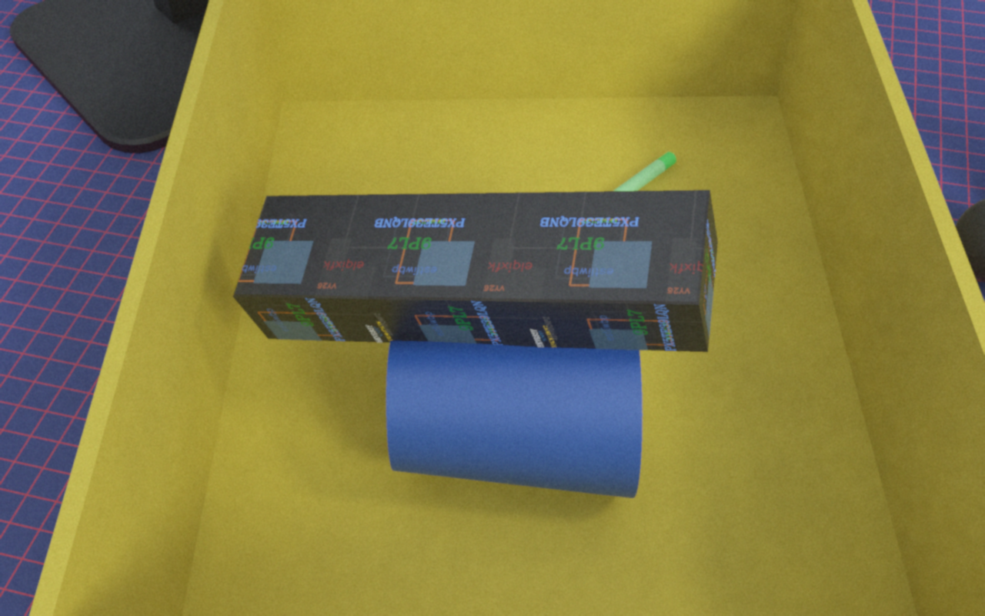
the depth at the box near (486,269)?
419 mm

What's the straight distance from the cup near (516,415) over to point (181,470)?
135 mm

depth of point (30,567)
462 mm

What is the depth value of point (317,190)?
607 mm

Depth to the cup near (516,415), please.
429 mm

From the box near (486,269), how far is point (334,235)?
68 mm

